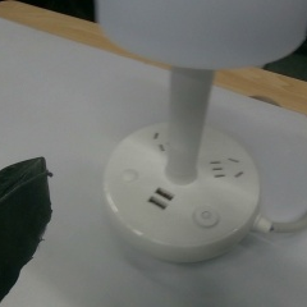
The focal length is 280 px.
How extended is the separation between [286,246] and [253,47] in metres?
0.158

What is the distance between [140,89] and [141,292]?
0.220 metres

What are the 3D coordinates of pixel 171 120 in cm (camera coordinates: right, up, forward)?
(1.1, 1.9, 16.5)

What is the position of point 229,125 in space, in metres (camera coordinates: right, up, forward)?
(0.078, 0.028, 0.284)

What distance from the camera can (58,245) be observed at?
20.1 cm

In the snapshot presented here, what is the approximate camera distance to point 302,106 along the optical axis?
0.338 m

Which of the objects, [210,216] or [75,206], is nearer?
[210,216]

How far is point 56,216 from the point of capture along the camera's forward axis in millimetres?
216

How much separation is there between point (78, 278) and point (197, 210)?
91 millimetres

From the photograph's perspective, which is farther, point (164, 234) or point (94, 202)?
point (94, 202)

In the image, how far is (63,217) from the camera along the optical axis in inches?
8.49

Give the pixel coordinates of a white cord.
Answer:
(300, 224)

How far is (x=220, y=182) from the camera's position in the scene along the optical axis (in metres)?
0.201

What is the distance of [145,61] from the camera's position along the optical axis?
36.8cm

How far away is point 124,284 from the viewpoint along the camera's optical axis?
183mm

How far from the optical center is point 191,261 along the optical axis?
0.593 feet

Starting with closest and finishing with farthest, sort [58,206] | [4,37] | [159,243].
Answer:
[159,243] < [58,206] < [4,37]

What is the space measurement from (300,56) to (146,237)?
6.585 feet
